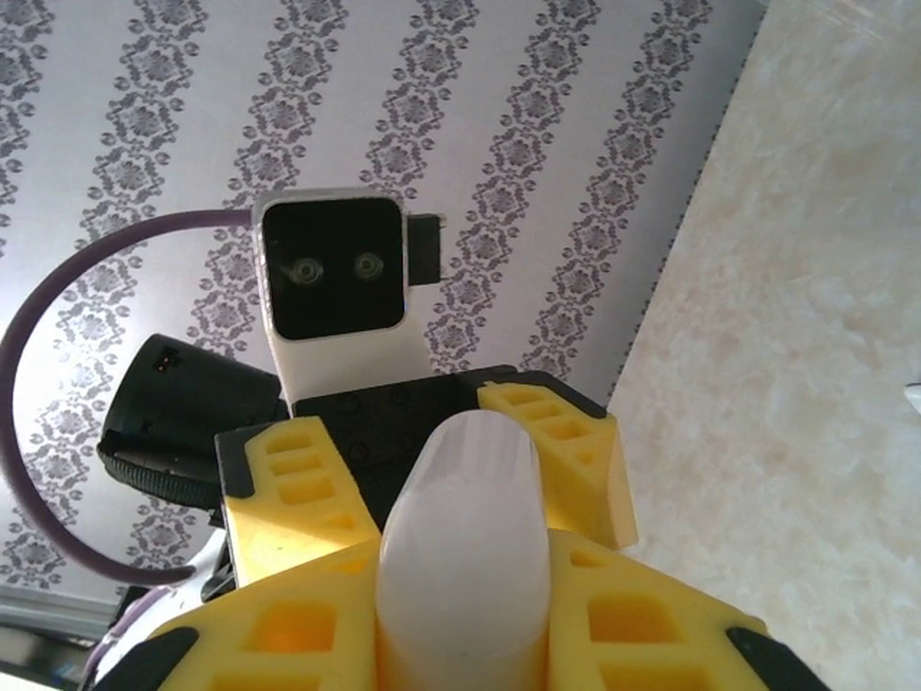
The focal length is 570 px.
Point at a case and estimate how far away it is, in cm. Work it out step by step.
Pixel: (461, 562)
Edge pixels: (380, 550), (549, 550)
Size in the image = 549 - 380 = 169 px
Actual size ≈ 2.0 cm
Depth = focal length · actual size / size in the image = 570 · 2.0 / 169 = 6.7 cm
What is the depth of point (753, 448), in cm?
46.2
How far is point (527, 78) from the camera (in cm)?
67.2
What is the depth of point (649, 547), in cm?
54.7
